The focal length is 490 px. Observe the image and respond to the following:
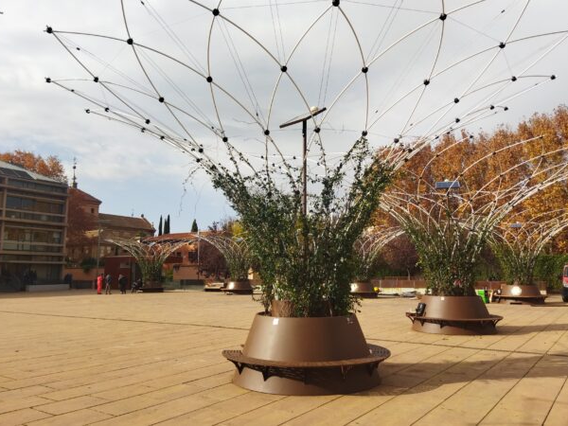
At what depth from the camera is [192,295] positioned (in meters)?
26.1

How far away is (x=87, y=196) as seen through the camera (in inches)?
2567

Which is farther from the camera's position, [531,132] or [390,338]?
[531,132]

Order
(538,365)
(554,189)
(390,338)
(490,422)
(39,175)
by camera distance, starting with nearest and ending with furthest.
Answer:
(490,422) → (538,365) → (390,338) → (554,189) → (39,175)

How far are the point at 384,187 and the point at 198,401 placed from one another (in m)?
3.24

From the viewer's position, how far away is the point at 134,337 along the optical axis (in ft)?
30.0

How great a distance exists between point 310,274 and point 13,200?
3780cm

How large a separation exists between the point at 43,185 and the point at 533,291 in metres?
35.1

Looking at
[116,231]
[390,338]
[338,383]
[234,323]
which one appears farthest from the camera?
[116,231]

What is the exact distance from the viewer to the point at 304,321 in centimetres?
506

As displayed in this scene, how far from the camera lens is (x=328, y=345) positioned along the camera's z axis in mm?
5004

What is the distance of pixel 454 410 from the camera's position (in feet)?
13.9

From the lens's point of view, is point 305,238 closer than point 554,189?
Yes

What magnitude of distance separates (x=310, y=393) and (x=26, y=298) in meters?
22.7

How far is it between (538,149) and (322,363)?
1259 inches

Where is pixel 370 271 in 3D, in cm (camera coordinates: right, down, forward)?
(437, 294, 2467)

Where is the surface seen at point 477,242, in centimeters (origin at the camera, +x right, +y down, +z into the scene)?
(426, 66, 1074)

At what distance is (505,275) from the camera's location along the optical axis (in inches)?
767

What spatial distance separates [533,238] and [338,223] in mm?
21844

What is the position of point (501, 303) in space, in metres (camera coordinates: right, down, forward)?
(8.57, 3.57, 19.25)

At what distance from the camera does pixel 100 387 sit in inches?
201

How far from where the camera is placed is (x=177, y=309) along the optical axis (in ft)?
53.9

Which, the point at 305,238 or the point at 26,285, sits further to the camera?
the point at 26,285
